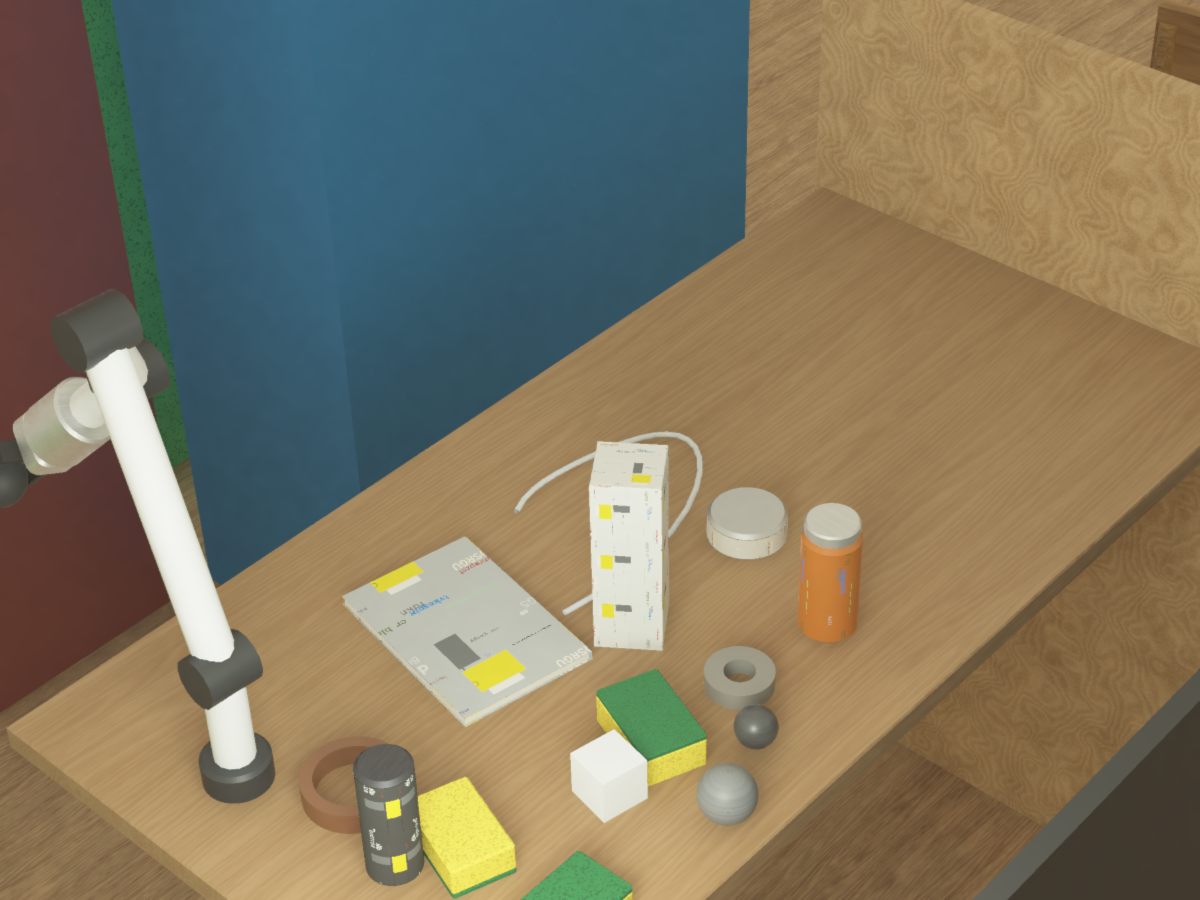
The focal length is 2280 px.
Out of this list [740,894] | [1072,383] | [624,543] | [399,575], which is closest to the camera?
[624,543]

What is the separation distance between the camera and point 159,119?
314.1 centimetres

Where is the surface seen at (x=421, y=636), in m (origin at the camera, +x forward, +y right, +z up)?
(2.279, -0.178, -0.186)

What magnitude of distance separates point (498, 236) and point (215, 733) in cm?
131.7

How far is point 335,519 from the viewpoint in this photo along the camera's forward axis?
244.3 cm

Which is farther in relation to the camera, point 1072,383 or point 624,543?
point 1072,383

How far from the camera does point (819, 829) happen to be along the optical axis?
3.27 meters

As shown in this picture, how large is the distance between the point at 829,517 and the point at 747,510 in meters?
0.19

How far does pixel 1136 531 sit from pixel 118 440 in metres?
1.43

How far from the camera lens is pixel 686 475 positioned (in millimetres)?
2488

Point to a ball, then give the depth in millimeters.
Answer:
(756,726), 2135 millimeters

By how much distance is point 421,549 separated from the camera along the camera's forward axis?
2.40m

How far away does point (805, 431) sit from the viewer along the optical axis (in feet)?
8.35

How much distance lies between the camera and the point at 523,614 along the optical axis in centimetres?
230.1

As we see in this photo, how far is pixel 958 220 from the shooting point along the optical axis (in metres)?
2.81

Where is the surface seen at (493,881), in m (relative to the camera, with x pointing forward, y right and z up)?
(2.039, -0.095, -0.386)

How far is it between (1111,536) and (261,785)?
932mm

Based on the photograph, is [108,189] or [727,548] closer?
[727,548]
